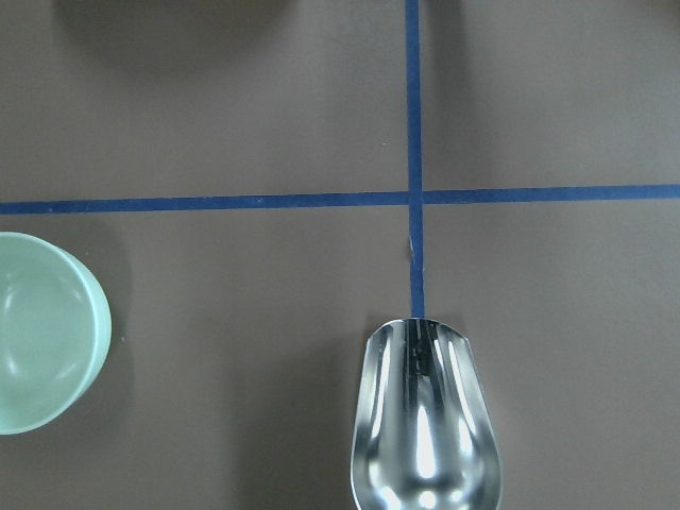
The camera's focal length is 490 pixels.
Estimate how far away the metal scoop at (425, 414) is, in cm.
33.8
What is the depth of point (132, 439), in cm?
37.5
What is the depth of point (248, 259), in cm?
37.6
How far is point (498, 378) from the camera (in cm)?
35.7
